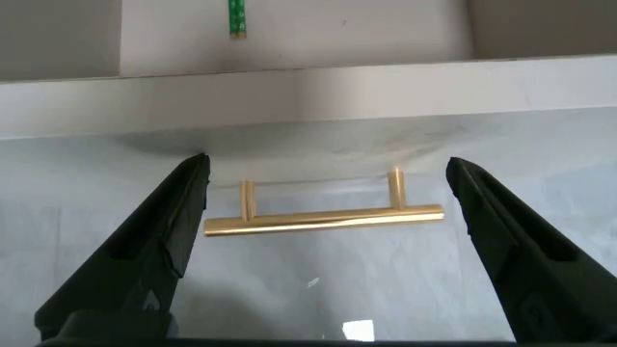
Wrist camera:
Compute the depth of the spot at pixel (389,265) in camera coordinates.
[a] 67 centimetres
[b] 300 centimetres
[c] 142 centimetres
[a] 67 centimetres

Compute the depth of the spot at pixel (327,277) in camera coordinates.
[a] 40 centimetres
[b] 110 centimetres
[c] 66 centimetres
[c] 66 centimetres

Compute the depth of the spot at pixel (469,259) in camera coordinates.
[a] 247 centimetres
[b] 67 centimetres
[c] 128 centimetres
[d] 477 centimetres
[b] 67 centimetres

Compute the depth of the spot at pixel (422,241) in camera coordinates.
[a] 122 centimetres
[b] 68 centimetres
[b] 68 centimetres

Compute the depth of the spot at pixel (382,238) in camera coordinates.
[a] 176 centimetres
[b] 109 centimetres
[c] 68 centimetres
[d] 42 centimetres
[c] 68 centimetres

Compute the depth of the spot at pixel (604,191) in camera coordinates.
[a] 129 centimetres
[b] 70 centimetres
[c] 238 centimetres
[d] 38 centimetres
[b] 70 centimetres

